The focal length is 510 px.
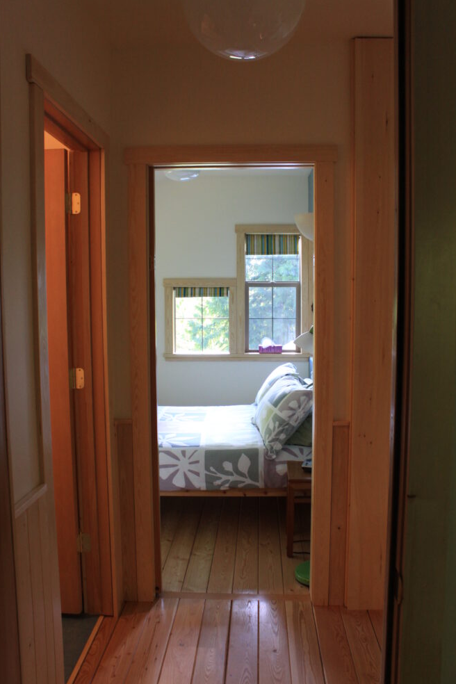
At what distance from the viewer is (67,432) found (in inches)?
94.3

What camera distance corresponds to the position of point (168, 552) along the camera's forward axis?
324 centimetres

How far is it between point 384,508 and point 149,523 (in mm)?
1210

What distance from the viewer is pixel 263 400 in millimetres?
4020

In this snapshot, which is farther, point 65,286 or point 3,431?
point 65,286

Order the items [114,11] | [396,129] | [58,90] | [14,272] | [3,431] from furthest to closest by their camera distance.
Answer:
1. [114,11]
2. [58,90]
3. [14,272]
4. [3,431]
5. [396,129]

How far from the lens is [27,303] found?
1617 mm

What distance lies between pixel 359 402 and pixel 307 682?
123 cm

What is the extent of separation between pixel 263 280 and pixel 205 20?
4.35m

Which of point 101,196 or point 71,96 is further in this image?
point 101,196

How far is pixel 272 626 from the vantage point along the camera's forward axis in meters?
2.44

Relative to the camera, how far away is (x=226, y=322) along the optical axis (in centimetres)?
591

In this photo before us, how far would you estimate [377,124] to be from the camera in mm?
2435

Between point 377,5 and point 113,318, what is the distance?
1.84m

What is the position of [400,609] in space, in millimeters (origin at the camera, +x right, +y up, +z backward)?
(286, -444, -839)

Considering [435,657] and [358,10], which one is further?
[358,10]

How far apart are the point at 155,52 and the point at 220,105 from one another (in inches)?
16.2

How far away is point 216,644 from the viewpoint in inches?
91.0

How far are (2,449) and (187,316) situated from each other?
4955 millimetres

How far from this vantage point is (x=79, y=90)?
2091 mm

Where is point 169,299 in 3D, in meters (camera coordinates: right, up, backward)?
(-0.68, 0.49, -5.89)

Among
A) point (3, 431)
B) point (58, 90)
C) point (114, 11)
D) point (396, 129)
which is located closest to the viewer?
point (396, 129)

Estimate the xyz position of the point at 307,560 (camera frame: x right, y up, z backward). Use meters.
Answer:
(0.49, -1.33, -3.09)
